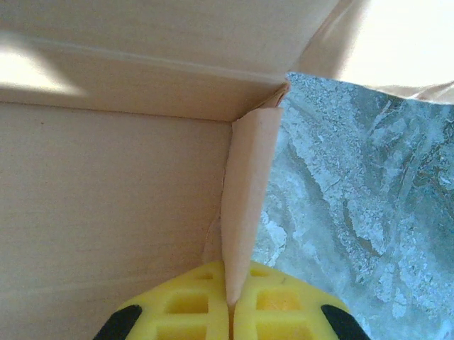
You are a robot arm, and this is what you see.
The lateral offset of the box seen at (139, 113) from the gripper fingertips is 3 centimetres to the left.
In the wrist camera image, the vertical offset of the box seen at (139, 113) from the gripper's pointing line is 5 centimetres up.
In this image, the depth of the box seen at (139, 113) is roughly 9 centimetres.
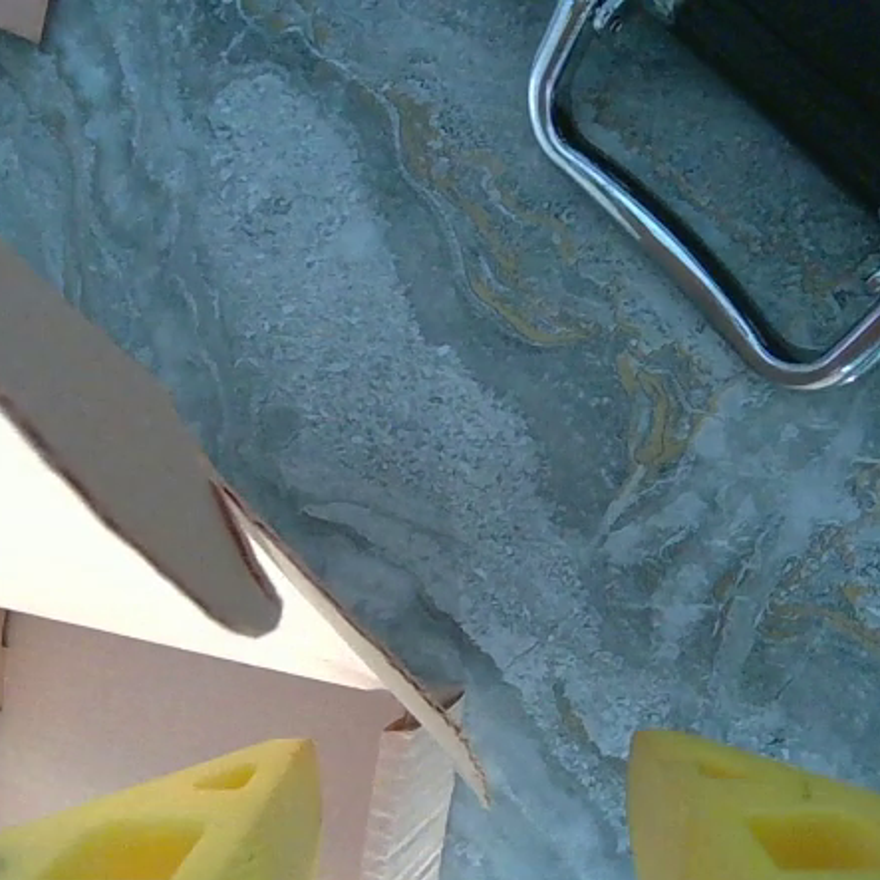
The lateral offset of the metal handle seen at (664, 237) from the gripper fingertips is 4 centimetres to the right.
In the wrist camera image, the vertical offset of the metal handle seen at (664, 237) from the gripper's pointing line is 5 centimetres up.
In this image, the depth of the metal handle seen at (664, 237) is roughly 18 centimetres.
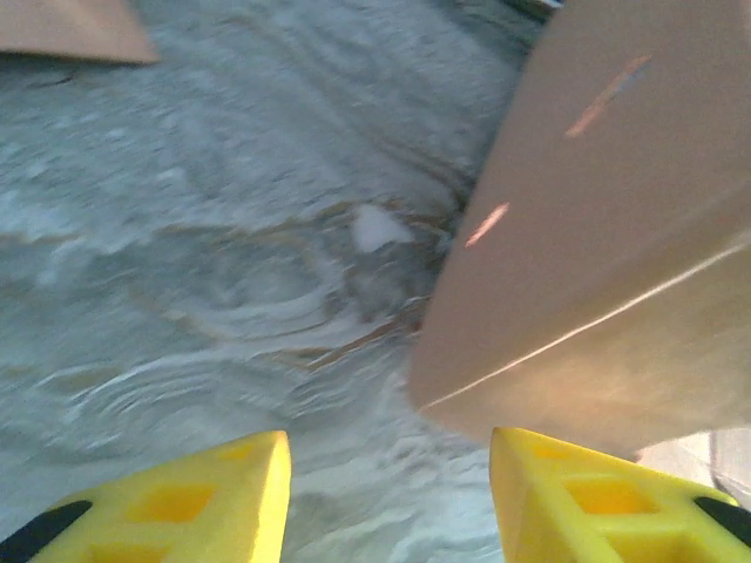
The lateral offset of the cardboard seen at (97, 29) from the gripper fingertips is 8 centimetres to the left.
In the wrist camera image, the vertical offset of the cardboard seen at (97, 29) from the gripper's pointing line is 8 centimetres up.
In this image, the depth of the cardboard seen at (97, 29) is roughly 13 centimetres.
